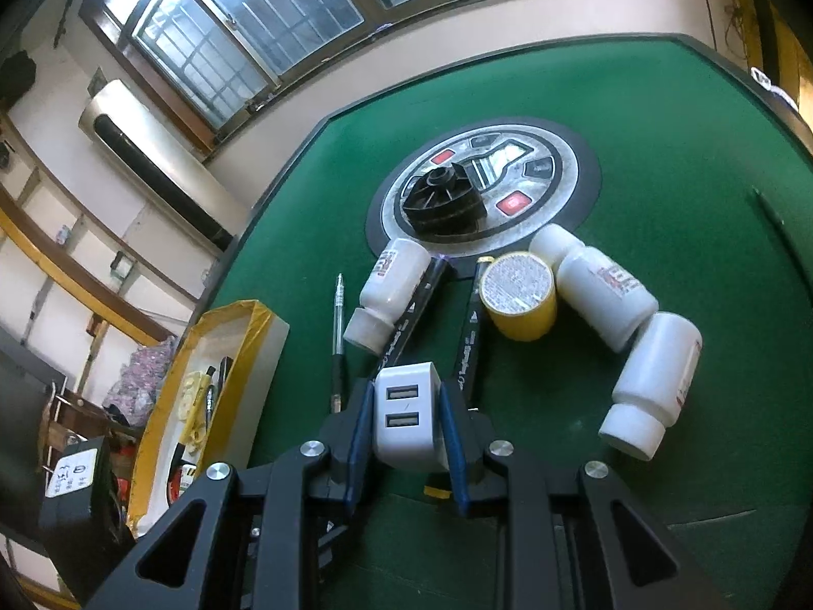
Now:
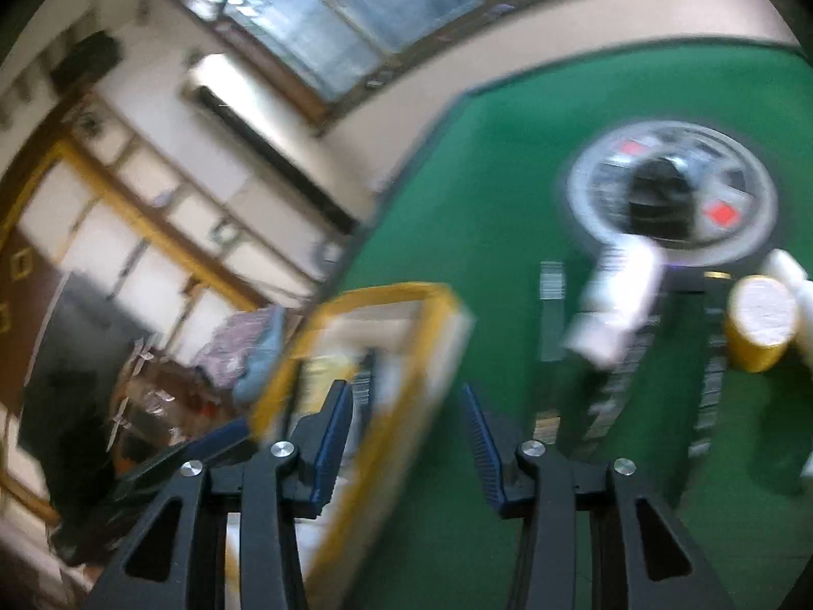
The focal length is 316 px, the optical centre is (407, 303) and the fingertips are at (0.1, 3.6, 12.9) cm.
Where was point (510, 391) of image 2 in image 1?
[325, 383]
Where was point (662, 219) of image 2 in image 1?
[448, 218]
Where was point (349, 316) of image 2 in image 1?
[210, 335]
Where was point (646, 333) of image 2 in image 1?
[403, 320]
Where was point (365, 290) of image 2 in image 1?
[217, 310]
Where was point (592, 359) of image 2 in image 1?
[365, 347]
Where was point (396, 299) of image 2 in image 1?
[237, 315]
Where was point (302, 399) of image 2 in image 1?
[178, 413]
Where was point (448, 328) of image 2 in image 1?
[268, 335]
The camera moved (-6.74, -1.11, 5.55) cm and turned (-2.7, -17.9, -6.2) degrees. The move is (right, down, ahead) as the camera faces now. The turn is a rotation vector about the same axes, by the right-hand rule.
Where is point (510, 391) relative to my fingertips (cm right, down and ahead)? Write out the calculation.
Same point in image 1: (325, 383)
Lens distortion: too large to triangulate
Depth: about 19.0 cm
Right of the camera: about 6.6 cm
Down from the camera: about 5.7 cm
From the fingertips = (right, down, depth) - fingertips = (6.6, 5.7, 19.0) - (0.1, 3.6, 12.9) = (6.5, 2.1, 6.1) cm
Would closing now pinch that exact spot? no
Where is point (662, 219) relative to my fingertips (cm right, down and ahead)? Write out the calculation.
Same point in image 1: (448, 218)
Lens distortion: too large to triangulate
Depth: about 14.8 cm
Right of the camera: about 16.5 cm
Down from the camera: about -5.4 cm
From the fingertips = (right, down, depth) - fingertips = (16.5, -5.4, 14.8) - (0.1, 3.6, 12.9) = (16.4, -9.0, 1.9) cm
Would closing now pinch that exact spot? no
